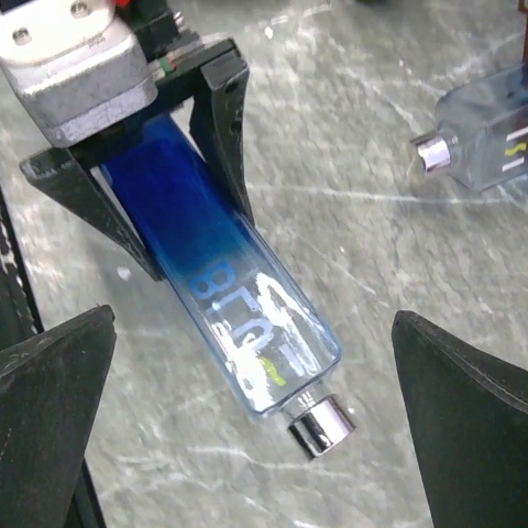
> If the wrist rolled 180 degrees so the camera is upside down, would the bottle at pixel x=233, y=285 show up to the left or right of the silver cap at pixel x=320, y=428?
right
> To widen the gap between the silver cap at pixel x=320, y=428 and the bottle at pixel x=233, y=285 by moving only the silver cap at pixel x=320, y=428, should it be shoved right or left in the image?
right
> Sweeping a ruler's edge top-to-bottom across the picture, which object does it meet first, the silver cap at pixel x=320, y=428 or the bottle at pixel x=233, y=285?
the bottle
